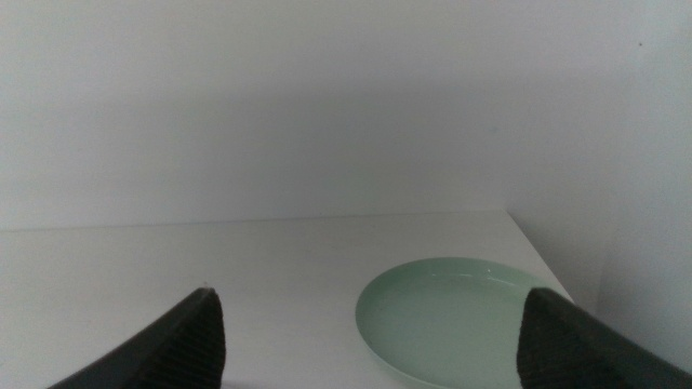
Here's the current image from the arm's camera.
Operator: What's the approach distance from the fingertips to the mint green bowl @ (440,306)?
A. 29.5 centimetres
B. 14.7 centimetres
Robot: A.
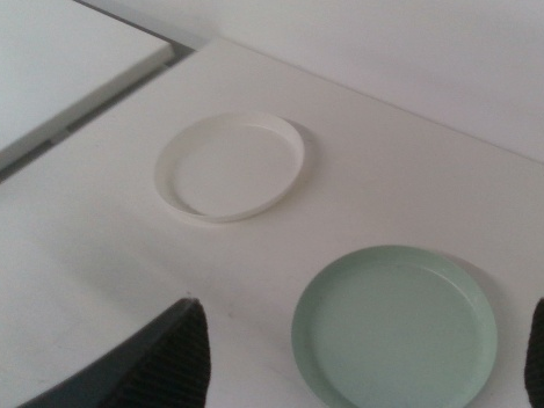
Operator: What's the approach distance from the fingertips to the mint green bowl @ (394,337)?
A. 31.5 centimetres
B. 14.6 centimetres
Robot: A.
